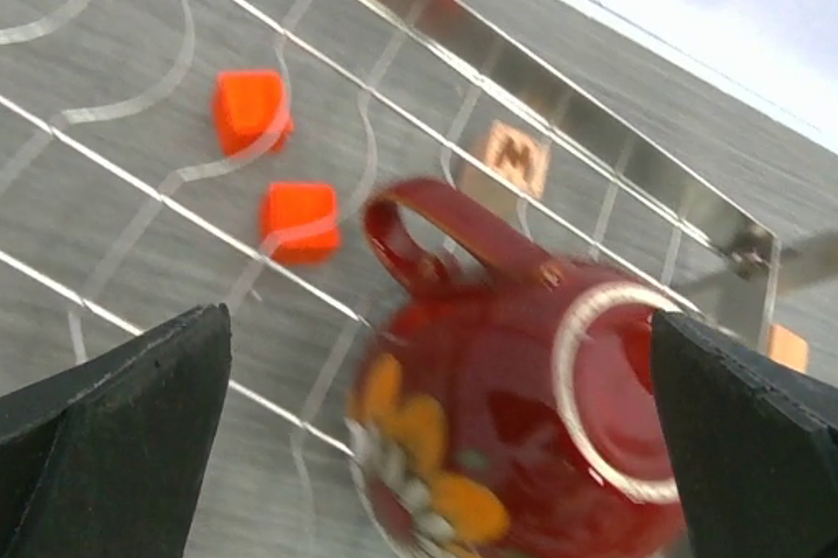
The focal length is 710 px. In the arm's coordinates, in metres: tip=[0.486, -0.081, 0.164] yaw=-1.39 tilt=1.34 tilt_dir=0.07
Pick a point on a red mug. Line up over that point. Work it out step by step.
Red mug: pixel (512, 437)
Where the gripper would land: (272, 434)
Offset right in the picture ≈ 0.032 m
Offset up in the picture ≈ -0.016 m
Picture right, in the arm's axes = (cos(yaw), sin(yaw)) = (cos(-1.39), sin(-1.39)) = (0.180, -0.984)
Picture up, in the arm's axes = (-sin(yaw), cos(yaw)) = (0.984, 0.180)
Move = offset right × picture right + offset up × picture up = 0.032 × (0.180, -0.984) + (-0.016) × (0.984, 0.180) = (-0.010, -0.034) m
Target = tip + move = (0.486, -0.081) + (-0.010, -0.034) = (0.476, -0.115) m
Length of the move = √((-0.010)² + (-0.034)²) = 0.035 m
Lined up already (within 0.02 m)? 0.035 ≥ 0.02, so no
